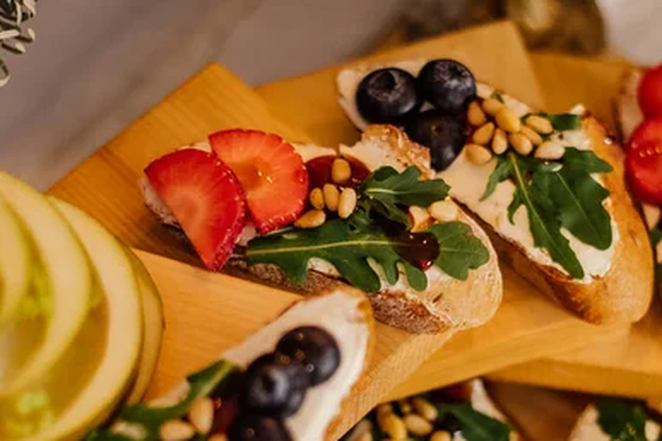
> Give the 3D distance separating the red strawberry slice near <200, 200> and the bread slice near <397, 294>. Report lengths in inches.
Approximately 2.2 inches
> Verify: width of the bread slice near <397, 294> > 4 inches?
No
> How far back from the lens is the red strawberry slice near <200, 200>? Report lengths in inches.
Approximately 15.2 inches
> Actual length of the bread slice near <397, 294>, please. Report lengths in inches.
Approximately 3.9 inches
